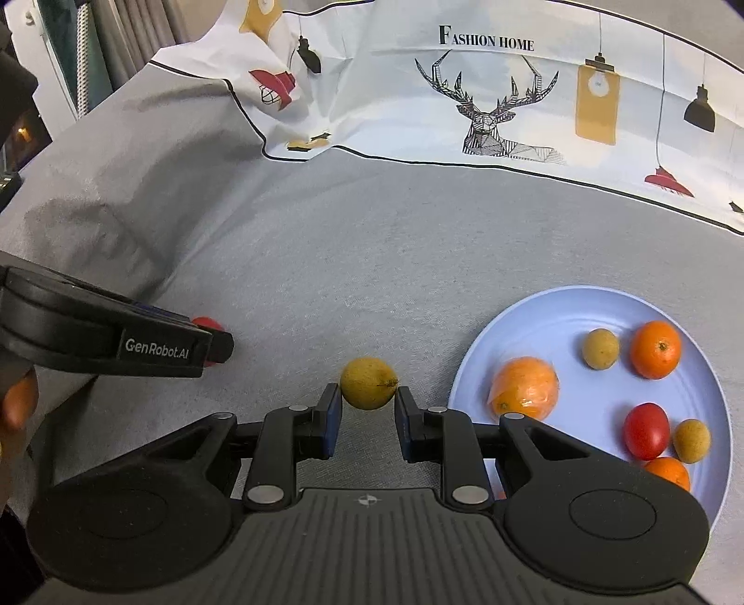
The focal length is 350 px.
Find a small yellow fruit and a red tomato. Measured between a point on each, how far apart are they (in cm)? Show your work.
Small yellow fruit: pixel (368, 379), depth ≈ 14.4 cm
Red tomato: pixel (647, 431), depth ≈ 14.1 cm
Gap across the image ≈ 16.3 cm
Depth gap = 14.4 - 14.1 = 0.3 cm
Distance = sqrt(gap across the image^2 + depth gap^2) = sqrt(16.3^2 + 0.3^2) = 16.3 cm
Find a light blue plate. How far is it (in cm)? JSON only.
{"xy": [548, 324], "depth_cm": 21.1}
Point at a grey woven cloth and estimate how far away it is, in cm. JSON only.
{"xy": [337, 257], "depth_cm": 28.5}
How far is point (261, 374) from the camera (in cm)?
22.6
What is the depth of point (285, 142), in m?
0.425
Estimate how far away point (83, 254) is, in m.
0.210
